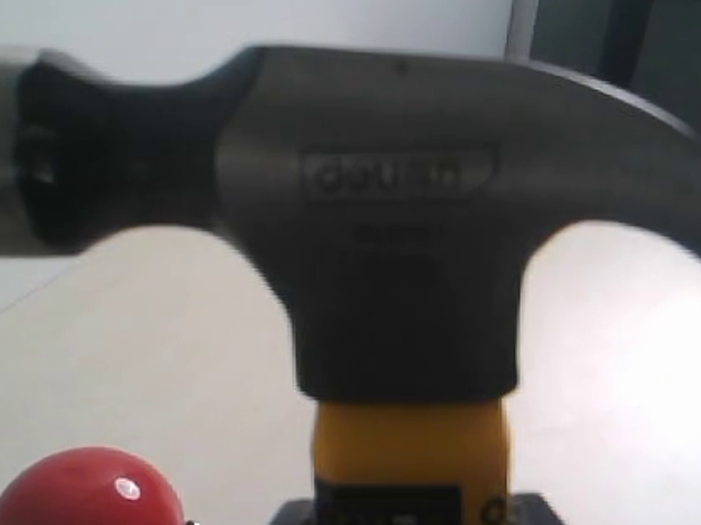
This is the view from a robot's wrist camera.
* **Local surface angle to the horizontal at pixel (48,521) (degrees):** 33
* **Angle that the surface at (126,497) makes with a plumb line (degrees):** 59
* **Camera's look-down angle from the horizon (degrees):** 33
